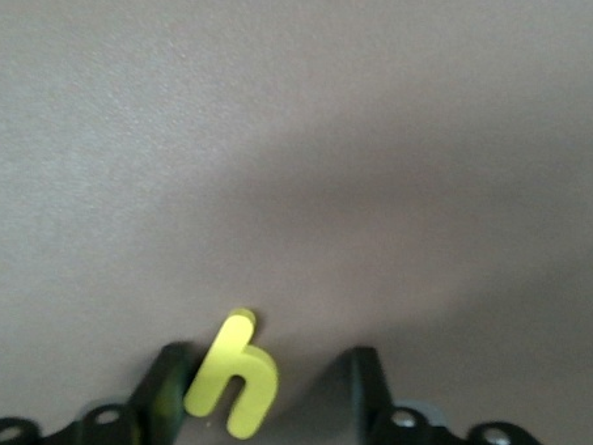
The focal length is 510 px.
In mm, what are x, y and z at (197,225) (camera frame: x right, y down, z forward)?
(-30, 1, 155)

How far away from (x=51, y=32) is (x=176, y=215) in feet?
0.219

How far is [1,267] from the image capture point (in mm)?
159

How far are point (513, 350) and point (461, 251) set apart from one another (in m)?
0.035

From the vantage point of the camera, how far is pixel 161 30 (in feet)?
0.486

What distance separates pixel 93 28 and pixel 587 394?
188mm

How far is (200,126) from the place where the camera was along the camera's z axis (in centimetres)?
15.1

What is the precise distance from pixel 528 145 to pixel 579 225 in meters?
0.029

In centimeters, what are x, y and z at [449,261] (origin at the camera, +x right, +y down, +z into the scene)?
(4.6, 1.2, 15.4)

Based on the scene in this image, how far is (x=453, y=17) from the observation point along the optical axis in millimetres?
145

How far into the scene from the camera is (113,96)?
0.496 ft

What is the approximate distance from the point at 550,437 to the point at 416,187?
0.292 ft

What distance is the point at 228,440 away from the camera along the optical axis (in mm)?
163

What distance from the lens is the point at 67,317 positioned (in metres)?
0.160

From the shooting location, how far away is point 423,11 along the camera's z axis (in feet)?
0.475

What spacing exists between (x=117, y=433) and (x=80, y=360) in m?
0.056

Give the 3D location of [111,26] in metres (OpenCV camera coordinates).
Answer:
(-0.055, -0.059, 0.149)

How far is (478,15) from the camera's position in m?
0.144
